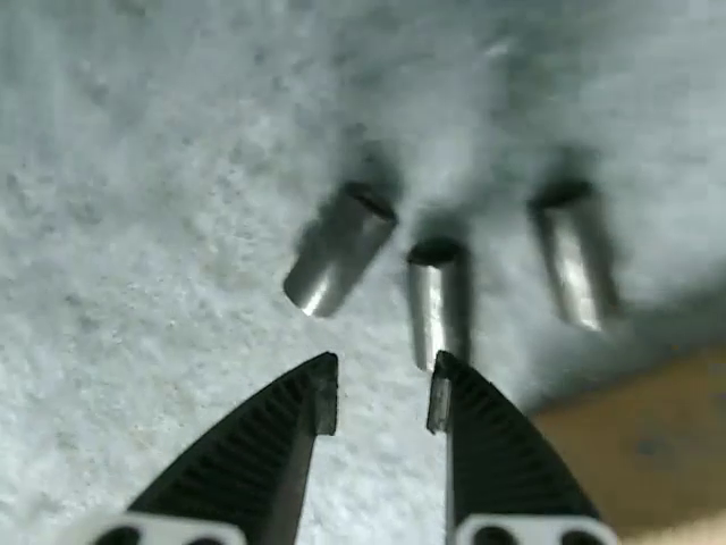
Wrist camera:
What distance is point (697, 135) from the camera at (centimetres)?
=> Around 13 cm.
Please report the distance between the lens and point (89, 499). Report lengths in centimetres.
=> Around 19 cm.
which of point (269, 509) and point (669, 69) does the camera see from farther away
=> Point (669, 69).
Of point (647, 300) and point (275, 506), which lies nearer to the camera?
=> Point (275, 506).
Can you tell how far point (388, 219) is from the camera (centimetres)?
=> Around 13 cm.
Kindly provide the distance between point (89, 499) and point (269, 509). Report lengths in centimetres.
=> Around 15 cm.
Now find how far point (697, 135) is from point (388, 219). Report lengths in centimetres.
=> Around 8 cm.
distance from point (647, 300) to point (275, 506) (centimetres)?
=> Around 12 cm.
